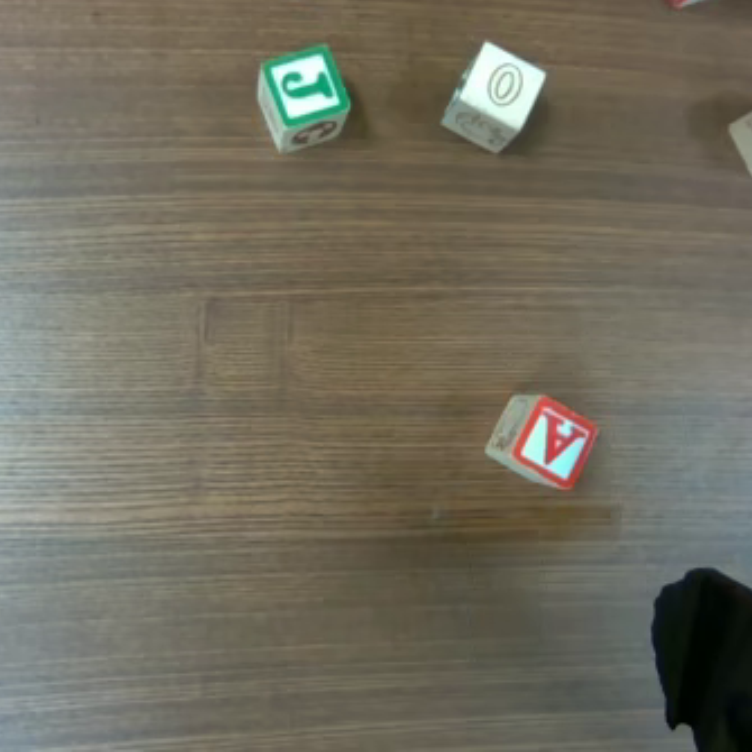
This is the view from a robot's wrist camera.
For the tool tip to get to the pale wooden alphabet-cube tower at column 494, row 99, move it 7.1 centimetres to the right, 3.2 centimetres up and 25.1 centimetres forward.
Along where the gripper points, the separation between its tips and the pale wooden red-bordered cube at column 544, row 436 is 18.1 centimetres.
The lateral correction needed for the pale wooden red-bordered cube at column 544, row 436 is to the right.
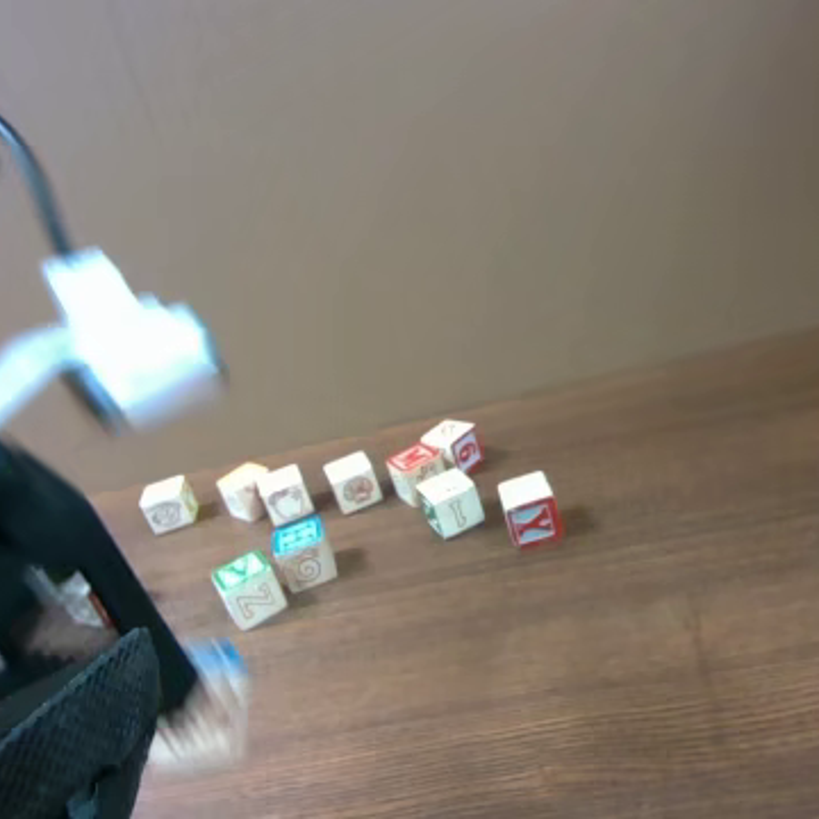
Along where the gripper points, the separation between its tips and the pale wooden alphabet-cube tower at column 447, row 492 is 32.8 centimetres.
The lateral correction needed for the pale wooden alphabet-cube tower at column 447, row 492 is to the left.
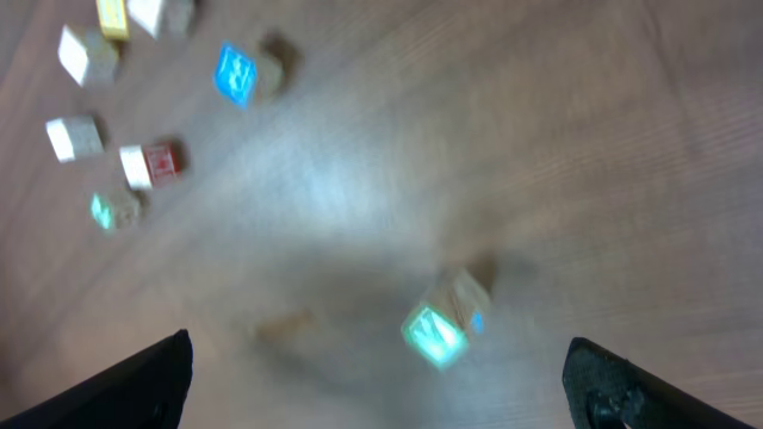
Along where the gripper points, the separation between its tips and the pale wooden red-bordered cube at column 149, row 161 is 24.9 centimetres.
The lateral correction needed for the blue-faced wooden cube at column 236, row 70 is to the left.
